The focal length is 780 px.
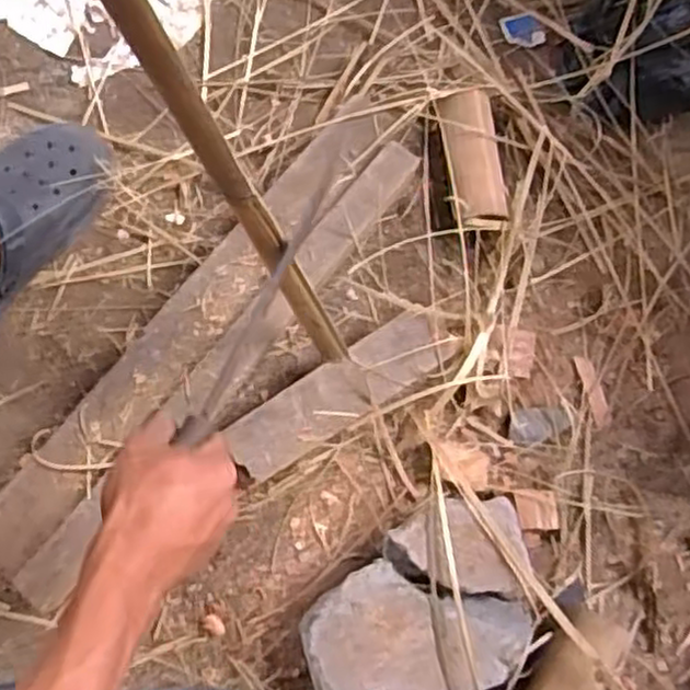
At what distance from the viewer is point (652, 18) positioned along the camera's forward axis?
80.4 centimetres

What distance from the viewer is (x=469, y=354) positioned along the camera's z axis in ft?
2.512

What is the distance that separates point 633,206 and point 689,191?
6.4cm

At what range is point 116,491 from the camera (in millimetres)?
462

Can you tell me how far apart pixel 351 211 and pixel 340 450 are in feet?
0.748

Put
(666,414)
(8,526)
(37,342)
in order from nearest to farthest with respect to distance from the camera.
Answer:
(8,526) → (37,342) → (666,414)

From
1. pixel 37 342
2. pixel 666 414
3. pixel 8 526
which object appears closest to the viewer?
pixel 8 526

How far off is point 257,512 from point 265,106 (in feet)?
1.380

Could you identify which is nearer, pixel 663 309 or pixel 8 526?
pixel 8 526

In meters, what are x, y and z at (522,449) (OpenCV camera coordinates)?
(0.165, 0.096, 0.790)

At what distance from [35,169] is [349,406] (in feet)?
1.256

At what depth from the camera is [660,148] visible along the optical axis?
850 millimetres

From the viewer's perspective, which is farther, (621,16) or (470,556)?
(621,16)

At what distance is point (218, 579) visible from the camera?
733 millimetres

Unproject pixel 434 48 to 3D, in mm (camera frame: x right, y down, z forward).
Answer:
(97, -324, 844)

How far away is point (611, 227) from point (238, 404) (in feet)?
1.386

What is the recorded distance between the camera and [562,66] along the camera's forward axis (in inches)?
33.79

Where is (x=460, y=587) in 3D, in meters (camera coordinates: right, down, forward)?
(0.091, 0.197, 0.691)

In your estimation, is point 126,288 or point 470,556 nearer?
point 470,556

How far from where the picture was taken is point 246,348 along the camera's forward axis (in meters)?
0.707

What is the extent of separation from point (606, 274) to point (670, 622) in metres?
0.324

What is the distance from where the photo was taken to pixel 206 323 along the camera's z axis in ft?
2.397

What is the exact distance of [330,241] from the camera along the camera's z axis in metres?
0.742
